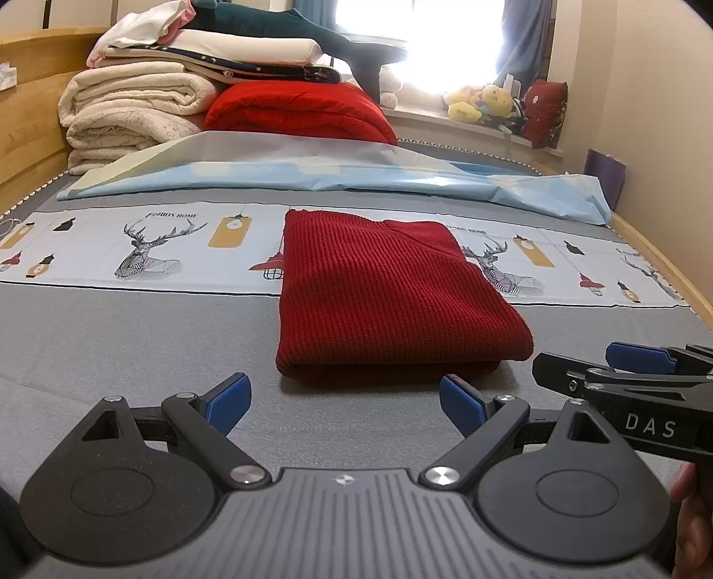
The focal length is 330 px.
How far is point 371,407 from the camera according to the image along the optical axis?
0.314 metres

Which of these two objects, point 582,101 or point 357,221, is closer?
point 357,221

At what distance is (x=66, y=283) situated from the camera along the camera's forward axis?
40.7 centimetres

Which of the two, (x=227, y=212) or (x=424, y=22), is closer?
(x=227, y=212)

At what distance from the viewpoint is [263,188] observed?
758 millimetres

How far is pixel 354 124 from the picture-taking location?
0.843 meters

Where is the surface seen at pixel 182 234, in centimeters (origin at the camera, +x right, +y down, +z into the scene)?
(-30.2, -11.4, 55.0)

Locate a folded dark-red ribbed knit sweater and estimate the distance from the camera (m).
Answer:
(379, 294), 0.323 m

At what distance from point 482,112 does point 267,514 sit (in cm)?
171.6

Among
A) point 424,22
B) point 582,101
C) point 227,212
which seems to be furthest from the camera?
point 424,22

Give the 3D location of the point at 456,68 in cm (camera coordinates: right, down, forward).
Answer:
(75.5, -157.9, 180.0)

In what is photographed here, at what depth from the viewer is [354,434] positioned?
0.949 feet

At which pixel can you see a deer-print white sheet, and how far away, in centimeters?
[147,243], 52.1 centimeters

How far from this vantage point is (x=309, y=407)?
1.011 feet

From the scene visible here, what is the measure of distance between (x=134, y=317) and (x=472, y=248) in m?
0.585

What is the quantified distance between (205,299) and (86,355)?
0.183m

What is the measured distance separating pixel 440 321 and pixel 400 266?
80 mm

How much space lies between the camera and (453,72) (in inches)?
71.59

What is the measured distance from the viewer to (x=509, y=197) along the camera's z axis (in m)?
0.829
